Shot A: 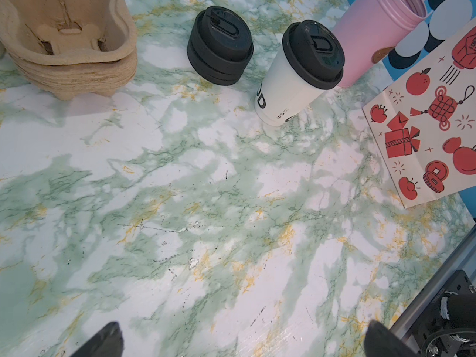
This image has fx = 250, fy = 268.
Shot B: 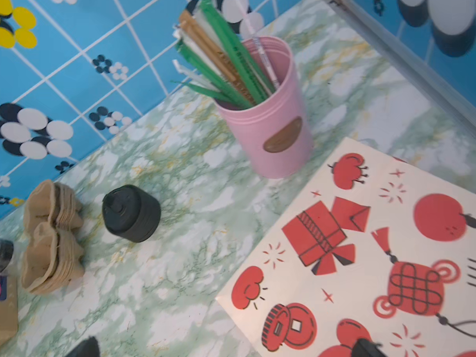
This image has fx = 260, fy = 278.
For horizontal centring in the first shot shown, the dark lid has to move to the left.
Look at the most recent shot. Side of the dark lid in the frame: left.
